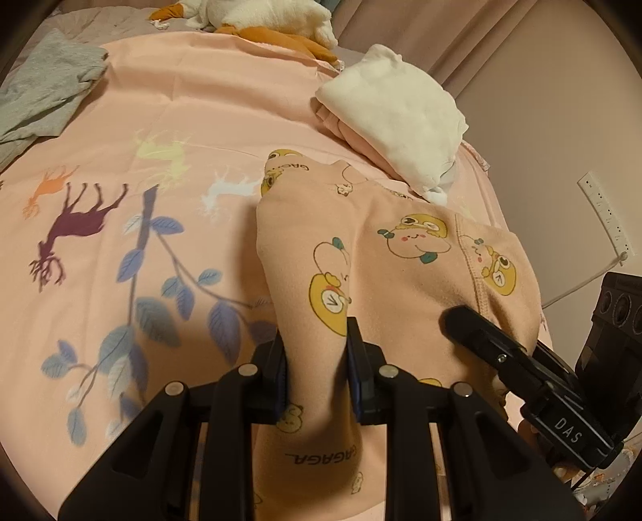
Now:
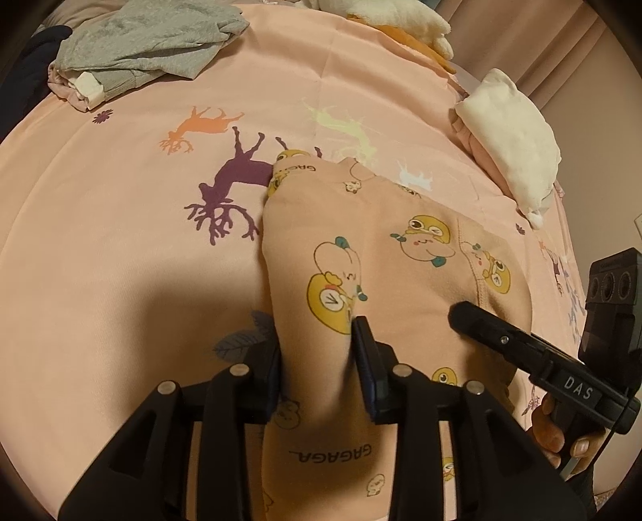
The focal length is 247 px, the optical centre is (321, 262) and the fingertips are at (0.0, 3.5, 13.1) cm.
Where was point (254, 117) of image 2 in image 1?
[85, 167]
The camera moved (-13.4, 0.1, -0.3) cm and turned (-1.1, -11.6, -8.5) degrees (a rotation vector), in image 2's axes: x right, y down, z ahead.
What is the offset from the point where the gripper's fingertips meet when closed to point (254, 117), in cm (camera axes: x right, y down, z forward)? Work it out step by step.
In image 1: (85, 167)
Lens distortion: too large to triangulate
Depth by eye ≈ 20.0 cm
Right of the camera ≈ -6.4 cm
Down from the camera ≈ -13.8 cm
From the fingertips = (right, down, depth) − fingertips = (-6.4, -13.8, 20.0) − (0.0, 3.5, 13.1) = (-6.4, -17.3, 6.9) cm
Would closing now pinch that exact spot? no
